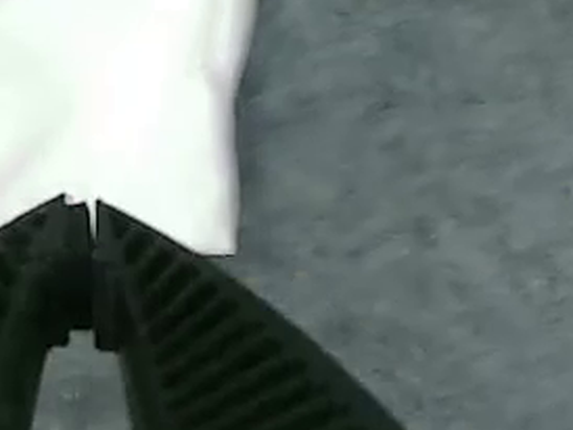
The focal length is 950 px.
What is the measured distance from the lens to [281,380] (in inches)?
3.98

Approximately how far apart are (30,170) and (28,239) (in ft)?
0.444

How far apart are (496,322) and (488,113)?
70 millimetres

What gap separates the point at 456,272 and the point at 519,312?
1.06 inches

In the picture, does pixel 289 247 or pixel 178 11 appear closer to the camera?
pixel 178 11

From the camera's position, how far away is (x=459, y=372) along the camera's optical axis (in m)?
0.338

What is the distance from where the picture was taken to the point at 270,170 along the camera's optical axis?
305 millimetres

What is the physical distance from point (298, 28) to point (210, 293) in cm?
20.0

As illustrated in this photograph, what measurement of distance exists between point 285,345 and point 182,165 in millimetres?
166

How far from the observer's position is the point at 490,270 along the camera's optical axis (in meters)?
0.336

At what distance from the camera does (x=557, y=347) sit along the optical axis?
13.74 inches

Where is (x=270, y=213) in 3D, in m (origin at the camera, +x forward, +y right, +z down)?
(0.307, -0.005, 0.000)

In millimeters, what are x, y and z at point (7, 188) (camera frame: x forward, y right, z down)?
(252, -76, -6)

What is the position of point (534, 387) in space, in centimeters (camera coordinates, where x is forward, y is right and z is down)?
(34.8, 8.2, 5.7)

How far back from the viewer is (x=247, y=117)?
0.300 meters

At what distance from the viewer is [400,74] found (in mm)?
316

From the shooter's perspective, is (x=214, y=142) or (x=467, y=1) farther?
(x=467, y=1)

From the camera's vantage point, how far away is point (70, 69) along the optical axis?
0.840 ft

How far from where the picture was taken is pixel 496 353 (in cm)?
34.1

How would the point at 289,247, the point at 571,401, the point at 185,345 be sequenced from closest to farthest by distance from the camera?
the point at 185,345
the point at 289,247
the point at 571,401

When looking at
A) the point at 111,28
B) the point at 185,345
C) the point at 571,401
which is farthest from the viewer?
the point at 571,401

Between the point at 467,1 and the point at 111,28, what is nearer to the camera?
the point at 111,28

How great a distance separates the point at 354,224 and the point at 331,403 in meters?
0.221
